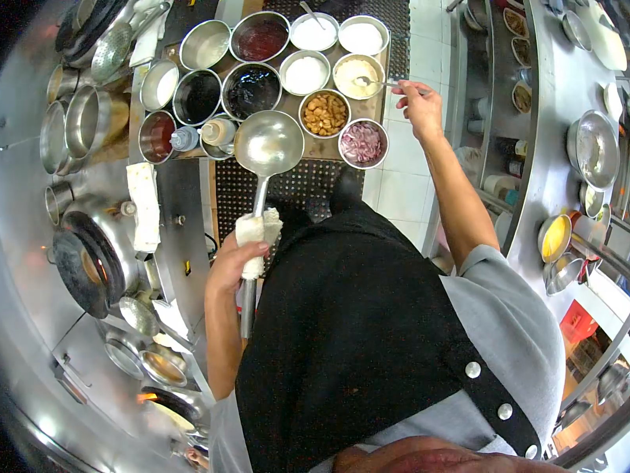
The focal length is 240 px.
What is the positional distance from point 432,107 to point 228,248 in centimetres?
44.7

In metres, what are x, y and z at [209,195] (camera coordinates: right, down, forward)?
(-0.715, -0.276, 1.517)

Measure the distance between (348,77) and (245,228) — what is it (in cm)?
44.2

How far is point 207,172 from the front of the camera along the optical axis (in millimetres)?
1474

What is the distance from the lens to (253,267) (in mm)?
389

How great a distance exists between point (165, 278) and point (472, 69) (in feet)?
5.72

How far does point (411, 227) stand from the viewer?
1.52 meters

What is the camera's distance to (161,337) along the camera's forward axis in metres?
0.92

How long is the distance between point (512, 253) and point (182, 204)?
4.102ft

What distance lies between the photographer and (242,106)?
1.722 feet

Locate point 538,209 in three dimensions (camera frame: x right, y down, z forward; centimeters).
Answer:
(70.7, -9.1, 52.2)

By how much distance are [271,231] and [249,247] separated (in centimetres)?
7.3

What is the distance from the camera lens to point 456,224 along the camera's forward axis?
14.90 inches

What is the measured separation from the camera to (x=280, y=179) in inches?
56.39

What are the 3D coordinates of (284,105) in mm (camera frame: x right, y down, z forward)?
(-87, -349, 577)

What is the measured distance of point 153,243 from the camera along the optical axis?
720mm

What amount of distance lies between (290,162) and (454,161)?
0.31m

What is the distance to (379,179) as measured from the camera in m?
1.42
